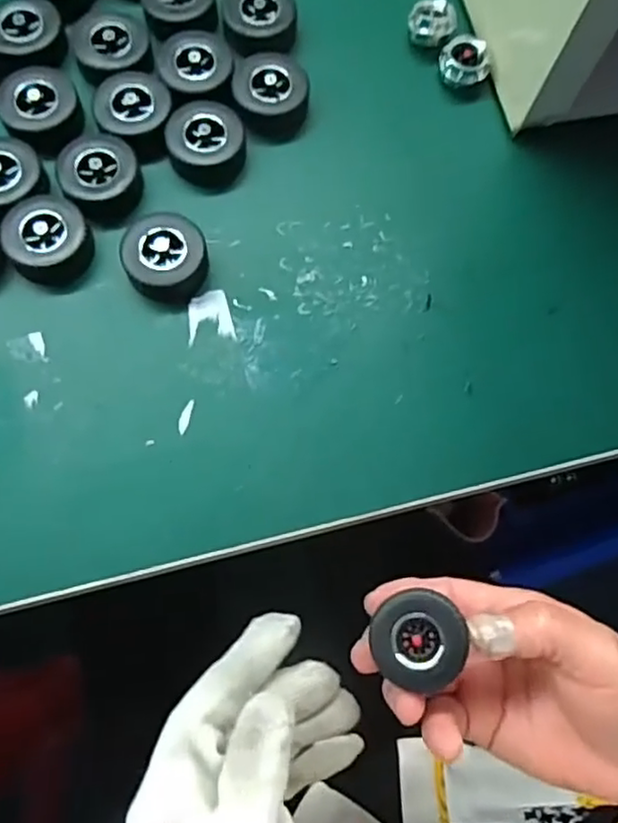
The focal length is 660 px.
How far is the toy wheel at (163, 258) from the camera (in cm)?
30.2
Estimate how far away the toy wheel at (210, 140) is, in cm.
32.5
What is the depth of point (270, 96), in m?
0.324
